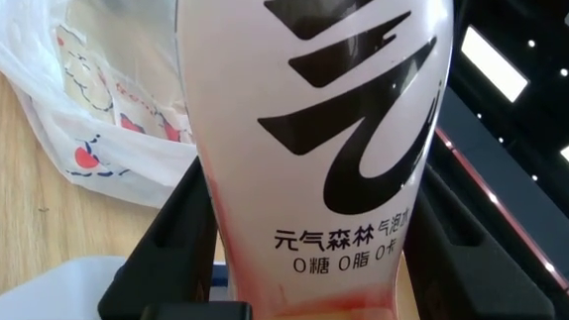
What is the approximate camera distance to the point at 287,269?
8.0 cm

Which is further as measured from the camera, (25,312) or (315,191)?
(25,312)

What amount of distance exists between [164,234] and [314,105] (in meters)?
0.052

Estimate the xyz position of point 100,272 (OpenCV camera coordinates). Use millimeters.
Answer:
(-68, 42, 117)

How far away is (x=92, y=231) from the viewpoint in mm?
201

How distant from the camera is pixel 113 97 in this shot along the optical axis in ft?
1.036

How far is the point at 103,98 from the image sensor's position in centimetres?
30.2

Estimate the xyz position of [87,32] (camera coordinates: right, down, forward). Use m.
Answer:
(-0.204, -0.133, 0.331)

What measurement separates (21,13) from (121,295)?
0.800 ft

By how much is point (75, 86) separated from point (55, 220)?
143 mm

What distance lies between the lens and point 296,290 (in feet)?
0.274

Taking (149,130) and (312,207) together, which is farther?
(149,130)

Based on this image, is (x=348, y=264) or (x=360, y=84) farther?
(x=348, y=264)

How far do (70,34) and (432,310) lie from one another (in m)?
0.355

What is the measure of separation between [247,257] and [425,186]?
0.058m

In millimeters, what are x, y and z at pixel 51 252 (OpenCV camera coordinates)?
(-124, 49, 168)

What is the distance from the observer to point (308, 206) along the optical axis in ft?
0.233

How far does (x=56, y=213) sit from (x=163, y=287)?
157 millimetres

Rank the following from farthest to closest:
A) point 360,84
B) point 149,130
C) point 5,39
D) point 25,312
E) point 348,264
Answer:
point 149,130, point 5,39, point 25,312, point 348,264, point 360,84

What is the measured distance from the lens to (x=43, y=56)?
21.8 cm

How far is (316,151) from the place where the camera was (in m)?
0.065

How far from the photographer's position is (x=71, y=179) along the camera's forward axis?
204mm

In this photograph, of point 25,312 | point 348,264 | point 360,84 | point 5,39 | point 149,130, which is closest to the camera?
point 360,84
